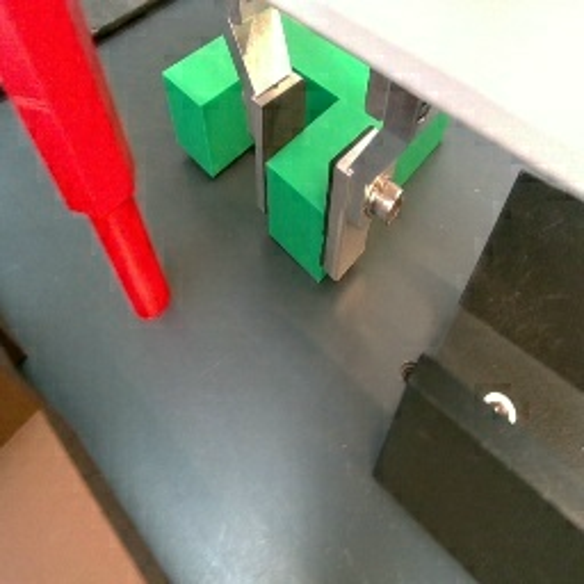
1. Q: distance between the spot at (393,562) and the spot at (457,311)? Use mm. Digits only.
68
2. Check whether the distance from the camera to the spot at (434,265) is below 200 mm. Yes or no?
yes
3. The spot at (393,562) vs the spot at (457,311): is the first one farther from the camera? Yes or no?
no
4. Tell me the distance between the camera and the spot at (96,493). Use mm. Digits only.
89
